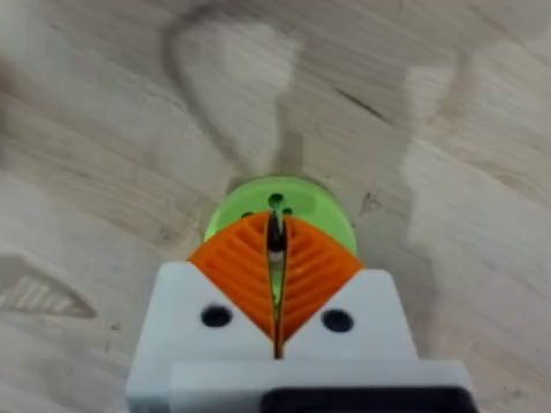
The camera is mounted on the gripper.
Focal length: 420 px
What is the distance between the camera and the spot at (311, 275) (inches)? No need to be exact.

About 6 inches.

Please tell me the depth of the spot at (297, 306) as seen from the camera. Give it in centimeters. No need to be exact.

About 15 centimeters.

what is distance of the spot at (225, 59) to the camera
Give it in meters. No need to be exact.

About 0.22 meters.

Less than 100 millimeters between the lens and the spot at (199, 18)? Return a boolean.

False

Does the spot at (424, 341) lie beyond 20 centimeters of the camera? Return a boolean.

True

